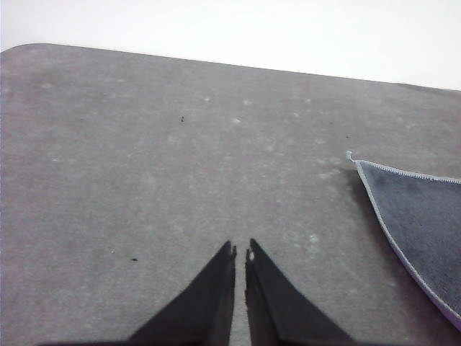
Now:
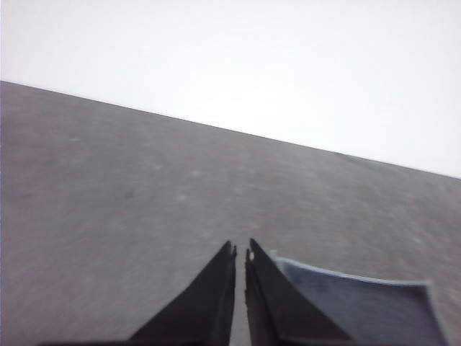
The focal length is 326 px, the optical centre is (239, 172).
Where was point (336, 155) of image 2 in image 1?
[399, 86]
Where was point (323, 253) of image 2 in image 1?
[405, 163]
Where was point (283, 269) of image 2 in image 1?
[361, 175]
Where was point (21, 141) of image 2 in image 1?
[70, 82]
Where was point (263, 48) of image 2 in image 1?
out of view
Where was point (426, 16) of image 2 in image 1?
out of view
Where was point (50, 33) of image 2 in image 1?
out of view
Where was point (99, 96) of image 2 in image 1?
[141, 49]
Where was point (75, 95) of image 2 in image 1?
[119, 50]
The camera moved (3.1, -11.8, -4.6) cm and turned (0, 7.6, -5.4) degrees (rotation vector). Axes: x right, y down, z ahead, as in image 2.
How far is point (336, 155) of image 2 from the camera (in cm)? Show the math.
Match in image 1: (399, 86)
Lens distortion: small
With the camera's turn undone = (399, 86) rotated by (0, -7.6, 5.4) degrees = (355, 103)
Shift in y = 103 - 155 = -52 px
Pixels from centre = 103 - 172 = -69 px
Depth = (focal length × move down - pixels from centre × move ahead) / shift = (326 × (-11.8) - (-69) × (-4.6)) / (-52) = (-3846.8 - 317.4) / (-52) = -4164.2 / (-52) = 80.1 cm
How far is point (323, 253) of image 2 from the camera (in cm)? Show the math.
Match in image 1: (405, 163)
Lens distortion: small
With the camera's turn undone = (405, 163) rotated by (0, -7.6, 5.4) degrees = (354, 176)
Shift in y = 176 - 253 = -77 px
Pixels from centre = 176 - 172 = 4 px
Depth = (focal length × move down - pixels from centre × move ahead) / shift = (326 × (-11.8) - 4 × (-4.6)) / (-77) = (-3846.8 - (-18.4)) / (-77) = -3828.4 / (-77) = 49.7 cm
